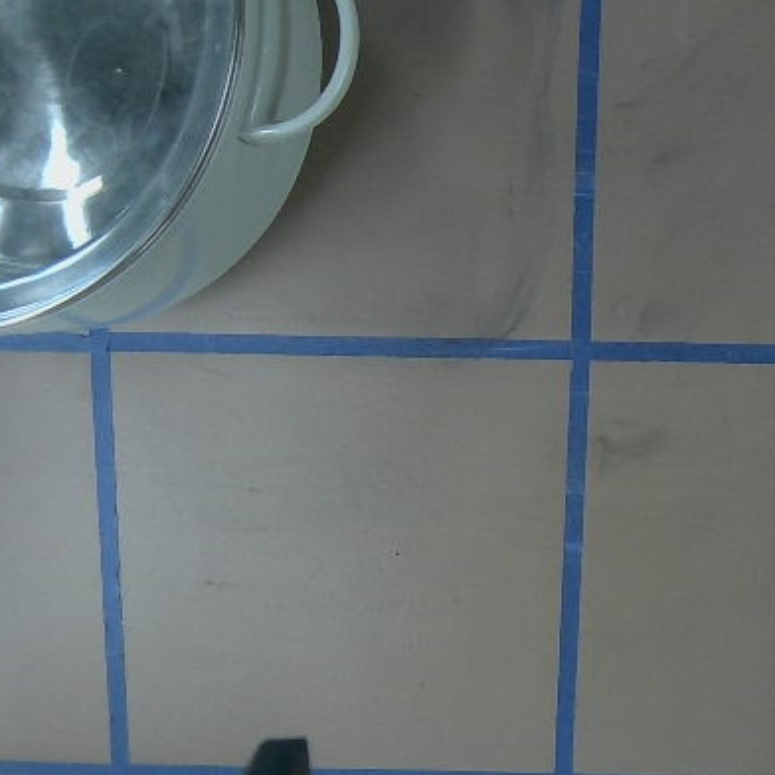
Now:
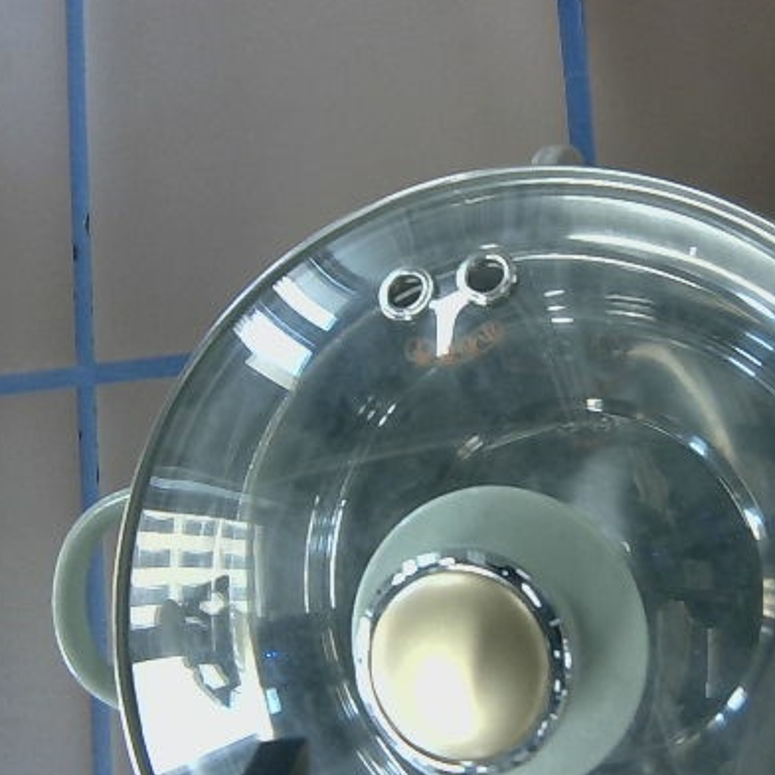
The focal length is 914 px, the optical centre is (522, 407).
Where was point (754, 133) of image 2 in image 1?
out of view
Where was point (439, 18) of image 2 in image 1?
out of view
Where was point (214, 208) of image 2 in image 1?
out of view
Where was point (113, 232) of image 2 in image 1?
out of view
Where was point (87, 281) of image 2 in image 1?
out of view
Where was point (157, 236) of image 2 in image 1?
out of view
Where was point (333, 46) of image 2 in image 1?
out of view
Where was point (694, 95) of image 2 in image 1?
out of view
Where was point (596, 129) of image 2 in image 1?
out of view
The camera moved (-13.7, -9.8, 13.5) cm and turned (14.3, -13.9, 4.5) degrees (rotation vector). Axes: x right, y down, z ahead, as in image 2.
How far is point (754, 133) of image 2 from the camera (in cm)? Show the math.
Match in image 1: out of view, so can't triangulate
Depth by eye ≈ 36.6 cm
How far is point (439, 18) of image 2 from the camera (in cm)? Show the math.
Match in image 1: out of view, so can't triangulate
Depth by eye ≈ 40.2 cm
